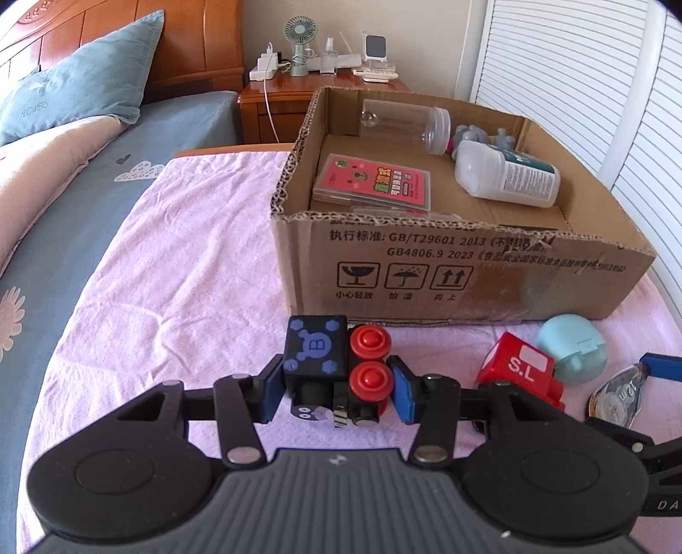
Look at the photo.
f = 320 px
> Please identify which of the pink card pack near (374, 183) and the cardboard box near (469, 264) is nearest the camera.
The cardboard box is closer.
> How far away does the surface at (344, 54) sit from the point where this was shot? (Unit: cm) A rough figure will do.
The camera is 91 cm from the surface at (344, 54).
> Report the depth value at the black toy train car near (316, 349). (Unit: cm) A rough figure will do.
14 cm from the camera.
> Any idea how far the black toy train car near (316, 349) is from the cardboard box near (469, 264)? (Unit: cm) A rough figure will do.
It comes to 8 cm.
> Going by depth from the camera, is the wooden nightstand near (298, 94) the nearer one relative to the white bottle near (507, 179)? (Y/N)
N.
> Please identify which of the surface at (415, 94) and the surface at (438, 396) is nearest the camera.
The surface at (438, 396), I think.
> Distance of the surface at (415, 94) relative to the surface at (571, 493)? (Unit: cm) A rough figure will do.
I'd say 36 cm.
